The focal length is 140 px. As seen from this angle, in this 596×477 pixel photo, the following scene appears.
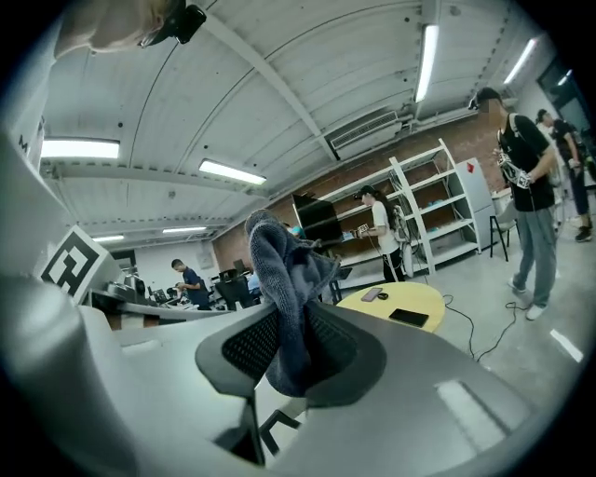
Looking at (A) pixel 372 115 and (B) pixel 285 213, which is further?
(B) pixel 285 213

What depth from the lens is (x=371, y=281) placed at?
6.805 ft

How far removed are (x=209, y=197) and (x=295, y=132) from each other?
7.419 ft

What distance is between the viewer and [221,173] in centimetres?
172.3

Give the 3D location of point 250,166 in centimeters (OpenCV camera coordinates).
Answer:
(-82.2, -126.2, 231.0)

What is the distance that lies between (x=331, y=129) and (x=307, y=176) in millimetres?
1312

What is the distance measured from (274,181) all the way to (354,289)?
9.410ft

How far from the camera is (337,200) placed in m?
2.802

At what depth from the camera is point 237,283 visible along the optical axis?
1881 millimetres

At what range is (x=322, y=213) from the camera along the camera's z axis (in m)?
1.828

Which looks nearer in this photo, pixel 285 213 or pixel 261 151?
pixel 261 151

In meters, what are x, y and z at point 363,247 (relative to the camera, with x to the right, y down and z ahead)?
(1.306, 0.209, 2.601)

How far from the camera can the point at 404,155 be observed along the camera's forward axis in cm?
204.7

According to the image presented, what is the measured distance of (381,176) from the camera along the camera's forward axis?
2.066m

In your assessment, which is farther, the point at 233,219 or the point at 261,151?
the point at 233,219

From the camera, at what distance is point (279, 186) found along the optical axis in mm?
3458

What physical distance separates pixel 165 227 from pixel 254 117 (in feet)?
11.053
